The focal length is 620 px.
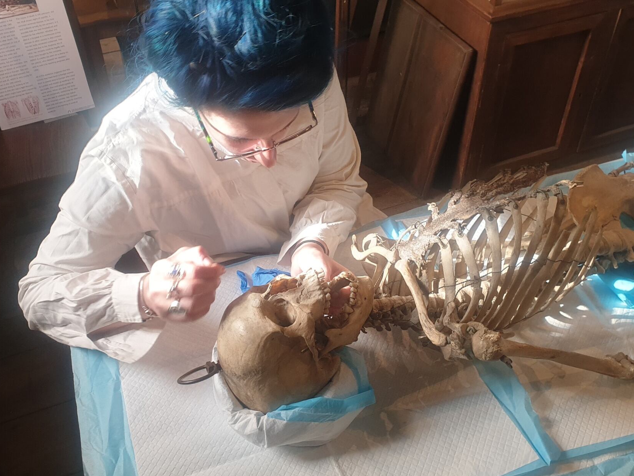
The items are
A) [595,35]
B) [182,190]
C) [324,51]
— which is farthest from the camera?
[595,35]

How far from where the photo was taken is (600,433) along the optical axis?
1136 mm

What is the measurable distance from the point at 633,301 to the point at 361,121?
1.58 meters

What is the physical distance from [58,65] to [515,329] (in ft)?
4.62

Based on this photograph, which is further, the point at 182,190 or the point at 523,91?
the point at 523,91

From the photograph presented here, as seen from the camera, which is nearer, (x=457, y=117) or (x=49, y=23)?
(x=49, y=23)

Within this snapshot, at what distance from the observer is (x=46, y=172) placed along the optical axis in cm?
173

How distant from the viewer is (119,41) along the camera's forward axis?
6.24 feet

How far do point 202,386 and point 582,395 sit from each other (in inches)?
29.1

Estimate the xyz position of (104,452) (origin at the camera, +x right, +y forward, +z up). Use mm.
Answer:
(-380, 1100, -382)

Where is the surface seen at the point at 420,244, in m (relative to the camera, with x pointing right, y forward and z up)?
(0.20, 1.18, -0.01)

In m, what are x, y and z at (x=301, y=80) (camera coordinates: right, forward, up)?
(-0.02, 0.92, 0.23)

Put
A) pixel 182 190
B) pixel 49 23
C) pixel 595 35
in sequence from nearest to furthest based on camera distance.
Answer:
pixel 182 190
pixel 49 23
pixel 595 35

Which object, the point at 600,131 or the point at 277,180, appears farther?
the point at 600,131

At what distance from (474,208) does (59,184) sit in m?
1.18

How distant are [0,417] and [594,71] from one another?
2193mm

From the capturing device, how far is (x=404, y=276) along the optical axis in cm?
113

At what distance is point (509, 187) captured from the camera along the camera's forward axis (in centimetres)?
122

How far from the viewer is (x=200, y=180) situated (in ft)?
3.99

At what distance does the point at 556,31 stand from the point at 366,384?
1475 mm

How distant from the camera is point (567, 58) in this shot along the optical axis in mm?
2137

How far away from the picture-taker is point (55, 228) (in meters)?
1.13

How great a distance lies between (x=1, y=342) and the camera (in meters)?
1.85
